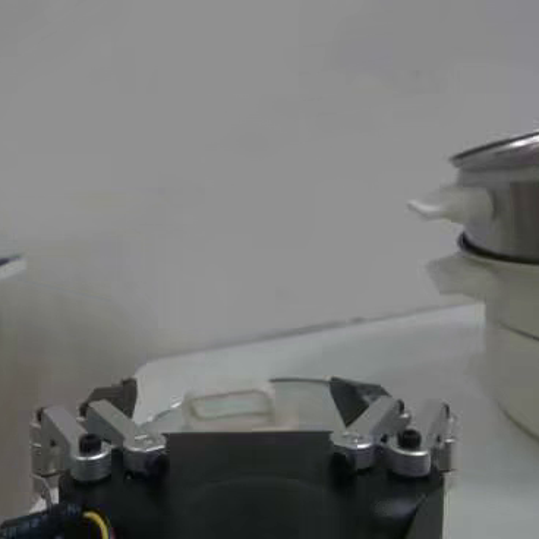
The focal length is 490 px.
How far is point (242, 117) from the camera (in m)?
0.686
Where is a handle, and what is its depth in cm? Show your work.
Location: (460, 204)
Edges: (418, 199), (492, 208)
Size in the image = sqrt((492 - 418)^2 + (208 - 199)^2) = 75 px
Real size ≈ 5.4 cm
Depth = focal length * real size / size in the image = 490 * 5.4 / 75 = 35.3 cm
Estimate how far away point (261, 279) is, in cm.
73.5
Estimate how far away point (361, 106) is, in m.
0.649
